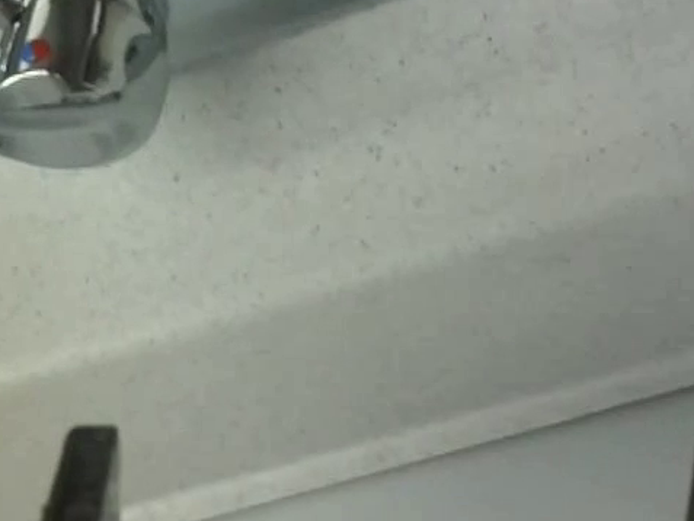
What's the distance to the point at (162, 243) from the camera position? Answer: 40.8 centimeters
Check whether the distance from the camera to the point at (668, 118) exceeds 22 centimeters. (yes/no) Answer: yes
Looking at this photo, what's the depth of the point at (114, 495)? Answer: 14.0 centimeters
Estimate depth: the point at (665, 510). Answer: 43.5 centimeters
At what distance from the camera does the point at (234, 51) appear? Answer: 37.9 centimeters
